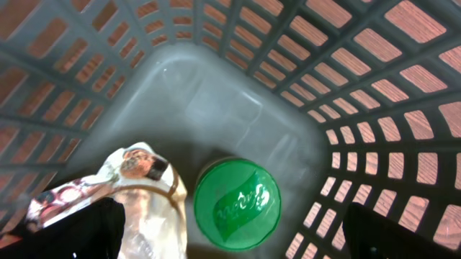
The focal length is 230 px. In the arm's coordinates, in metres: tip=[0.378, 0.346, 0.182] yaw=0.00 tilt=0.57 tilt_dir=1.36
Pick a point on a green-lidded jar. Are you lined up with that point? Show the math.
Green-lidded jar: at (238, 200)
Spot straight below the gripper: (216, 186)
Error right in the picture: about 0.015 m
Error up in the picture: about -0.010 m
Picture right, in the arm's axes = (cos(yaw), sin(yaw)) = (cos(0.00), sin(0.00)) = (1.000, 0.000)
Picture up, in the arm's axes = (-sin(yaw), cos(yaw)) = (0.000, 1.000)
Move = error right * picture right + error up * picture up = 0.015 * (1.000, 0.000) + (-0.010) * (0.000, 1.000) = (0.015, -0.010) m
Goal = tip + move = (0.378, 0.346) + (0.015, -0.010) = (0.393, 0.336) m
Distance to move = sqrt(0.015^2 + (-0.010)^2) = 0.018 m
Lined up (within 0.02 m)? 0.018 < 0.02, so yes
